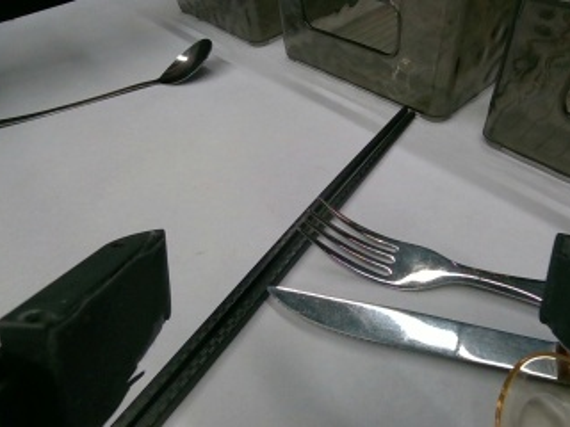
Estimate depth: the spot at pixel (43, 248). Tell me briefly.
Relative to the camera, the spot at pixel (43, 248) sits at a depth of 20.8cm.
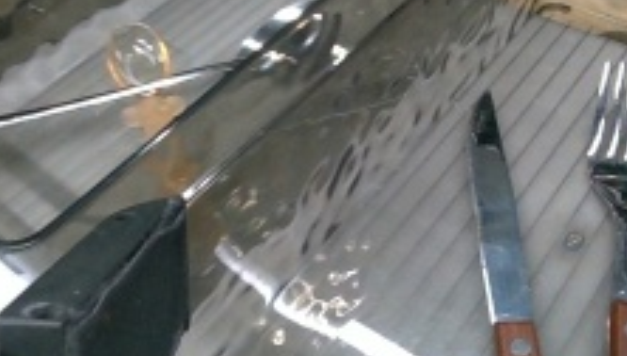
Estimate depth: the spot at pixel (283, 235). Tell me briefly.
Relative to the camera, the spot at pixel (283, 235) sits at a depth of 20.4cm.
